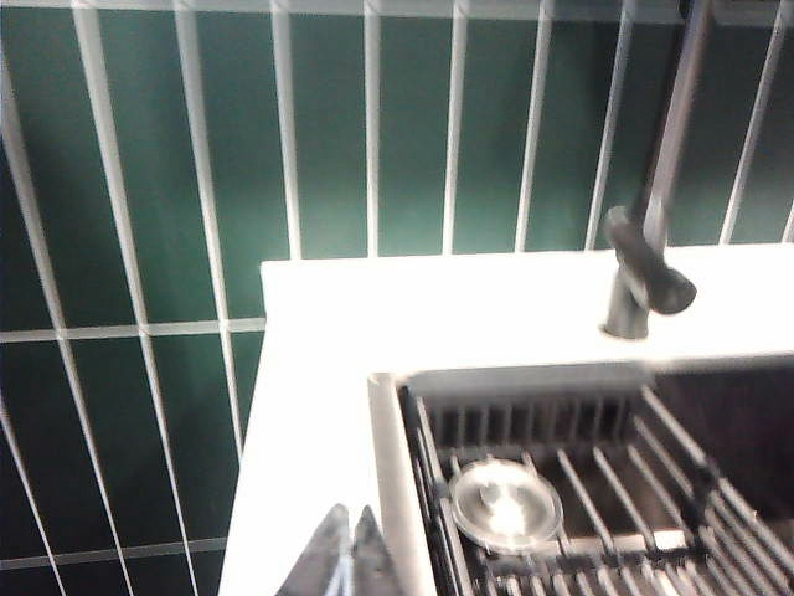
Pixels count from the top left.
Prompt: If the gripper moved right, as seen from its wrist camera, would that carry it toward the faucet?
(A) yes
(B) no
Response: (A)

Prompt: If your eyes travel up the frame, which of the round metal disc or the faucet is the final one they meet?
(A) the round metal disc
(B) the faucet
Response: (B)

Prompt: As a diptych made by cutting this image in two, which panel omits the faucet, left or right?
(A) left
(B) right
Response: (A)

Prompt: For 'the gripper does not have the round metal disc on its ___ side' to be inaccurate in the camera view, which word goes in the blank, right or left?
(A) left
(B) right
Response: (B)

